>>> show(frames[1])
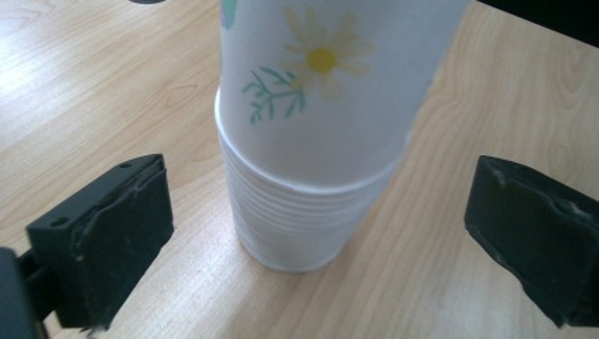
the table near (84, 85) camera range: 23 cm
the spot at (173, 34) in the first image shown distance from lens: 28 cm
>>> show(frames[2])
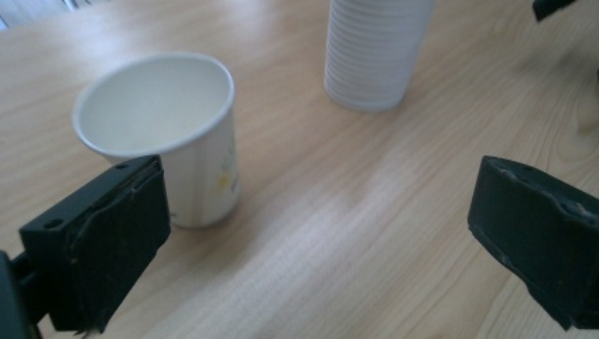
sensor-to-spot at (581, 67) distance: 30 cm
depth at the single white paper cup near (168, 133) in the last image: 18 cm
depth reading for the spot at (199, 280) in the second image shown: 17 cm
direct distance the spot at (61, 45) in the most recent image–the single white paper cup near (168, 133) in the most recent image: 24 cm
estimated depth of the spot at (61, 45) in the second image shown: 32 cm
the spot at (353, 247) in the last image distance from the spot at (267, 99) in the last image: 15 cm
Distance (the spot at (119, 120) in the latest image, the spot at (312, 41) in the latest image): 23 cm
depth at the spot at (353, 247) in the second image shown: 18 cm
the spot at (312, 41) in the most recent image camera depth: 33 cm
